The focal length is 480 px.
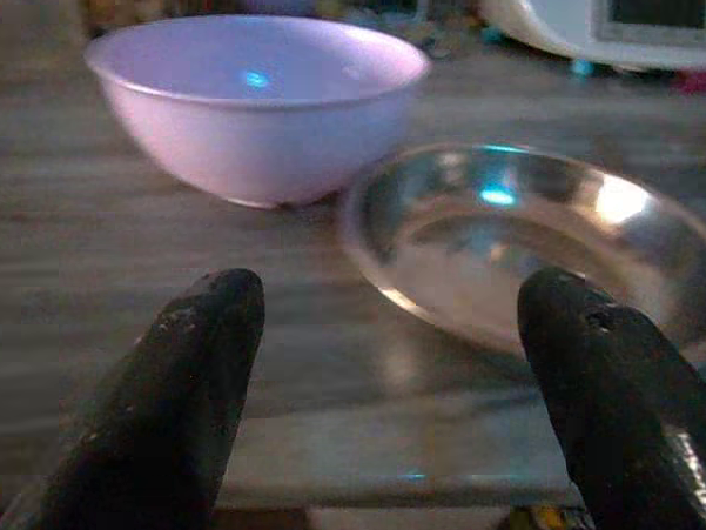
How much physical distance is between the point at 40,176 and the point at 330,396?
0.735ft

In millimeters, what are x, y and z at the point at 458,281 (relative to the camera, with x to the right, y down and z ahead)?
(46, 7, 208)

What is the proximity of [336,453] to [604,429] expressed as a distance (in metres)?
0.102

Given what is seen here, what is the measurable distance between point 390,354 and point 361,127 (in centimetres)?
9.7

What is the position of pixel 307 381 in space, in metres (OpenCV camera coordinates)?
(-0.016, 0.042, 0.171)

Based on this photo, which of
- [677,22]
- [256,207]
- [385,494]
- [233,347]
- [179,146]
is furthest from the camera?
[677,22]

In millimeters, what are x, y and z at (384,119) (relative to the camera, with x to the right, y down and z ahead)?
(14, -65, 212)

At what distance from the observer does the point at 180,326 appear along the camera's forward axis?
7.1 cm

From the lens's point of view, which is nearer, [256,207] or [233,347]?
[233,347]

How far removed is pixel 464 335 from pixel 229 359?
8.7cm

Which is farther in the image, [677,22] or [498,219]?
[677,22]

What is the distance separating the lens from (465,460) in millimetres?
150

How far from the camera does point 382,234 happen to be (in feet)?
0.709

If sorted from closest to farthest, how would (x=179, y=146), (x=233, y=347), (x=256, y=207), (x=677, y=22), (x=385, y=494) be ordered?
(x=233, y=347)
(x=385, y=494)
(x=179, y=146)
(x=256, y=207)
(x=677, y=22)

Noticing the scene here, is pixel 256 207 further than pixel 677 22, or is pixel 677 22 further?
pixel 677 22

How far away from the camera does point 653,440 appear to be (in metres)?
0.057

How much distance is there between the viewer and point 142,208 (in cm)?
25.4

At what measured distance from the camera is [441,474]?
0.479 ft

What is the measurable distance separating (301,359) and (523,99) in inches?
14.29

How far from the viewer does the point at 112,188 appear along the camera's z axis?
0.878ft

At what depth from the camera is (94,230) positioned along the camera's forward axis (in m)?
0.238

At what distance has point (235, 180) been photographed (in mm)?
218
